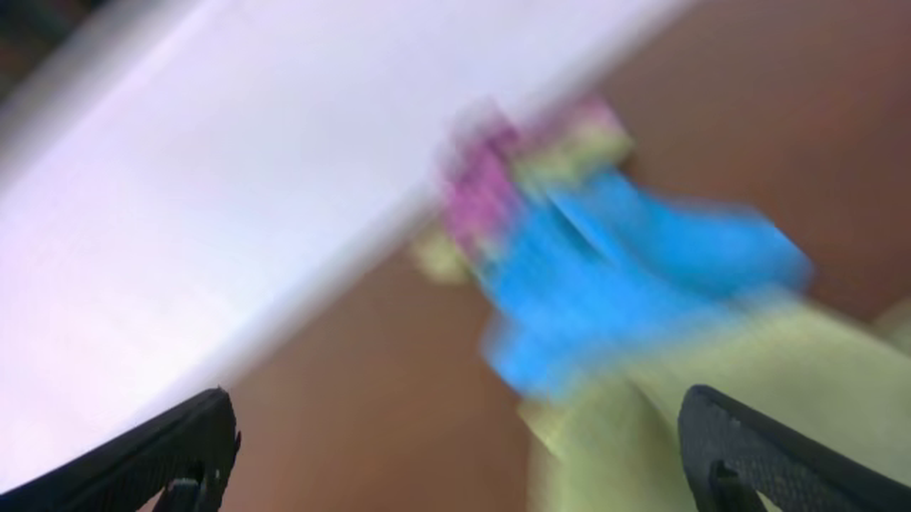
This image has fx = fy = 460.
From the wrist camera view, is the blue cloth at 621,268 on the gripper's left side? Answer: no
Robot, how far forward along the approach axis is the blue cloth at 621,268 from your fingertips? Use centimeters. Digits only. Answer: 18.5
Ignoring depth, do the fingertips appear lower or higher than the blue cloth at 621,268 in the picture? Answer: lower
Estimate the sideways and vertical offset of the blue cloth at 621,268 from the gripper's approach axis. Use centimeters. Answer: 10.4 right, 5.5 down
